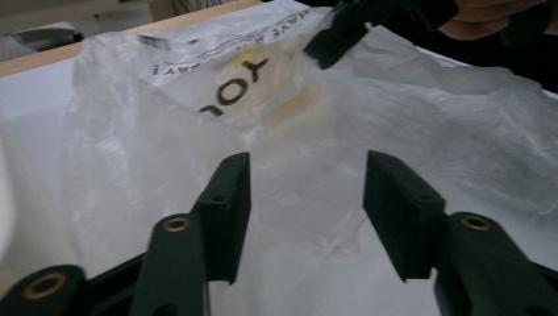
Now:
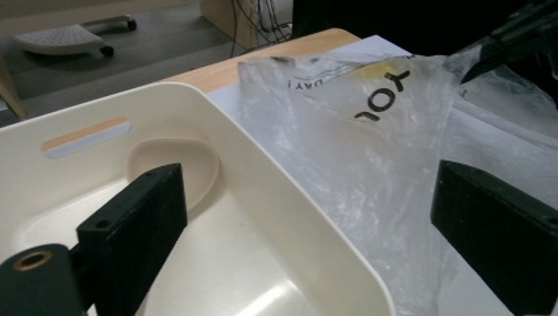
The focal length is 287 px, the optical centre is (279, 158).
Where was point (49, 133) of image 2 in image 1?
out of view
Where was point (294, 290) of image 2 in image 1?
hidden
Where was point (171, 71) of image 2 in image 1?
hidden
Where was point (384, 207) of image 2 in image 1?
hidden
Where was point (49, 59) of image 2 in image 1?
out of view
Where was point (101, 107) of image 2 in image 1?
out of view
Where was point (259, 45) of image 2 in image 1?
hidden
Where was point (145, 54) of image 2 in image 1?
hidden
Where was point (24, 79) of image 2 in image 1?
out of view
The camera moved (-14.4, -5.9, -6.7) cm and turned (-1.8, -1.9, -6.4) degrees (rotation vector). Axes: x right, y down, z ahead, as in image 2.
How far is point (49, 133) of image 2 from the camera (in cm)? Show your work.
In image 1: out of view, so can't triangulate
Estimated depth ≈ 23.2 cm
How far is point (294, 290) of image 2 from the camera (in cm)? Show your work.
In image 1: hidden, so can't triangulate
Estimated depth ≈ 24.0 cm
